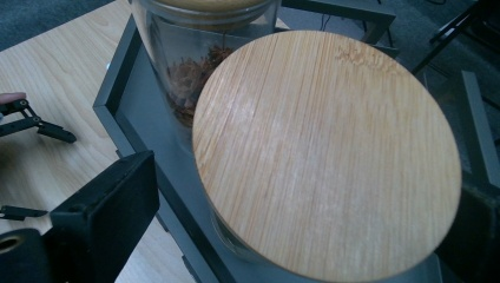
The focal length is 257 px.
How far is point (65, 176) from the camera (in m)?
0.329
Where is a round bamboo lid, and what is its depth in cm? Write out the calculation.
Location: (328, 153)
Edge pixels: (202, 94), (452, 219)
Size in pixels = sqrt((452 - 202)**2 + (219 - 94)**2) = 280 px
True size ~ 6.4 cm
Depth = focal length * true size / size in pixels = 257 * 6.4 / 280 = 5.9 cm
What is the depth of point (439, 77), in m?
1.229
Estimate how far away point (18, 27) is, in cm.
114.3
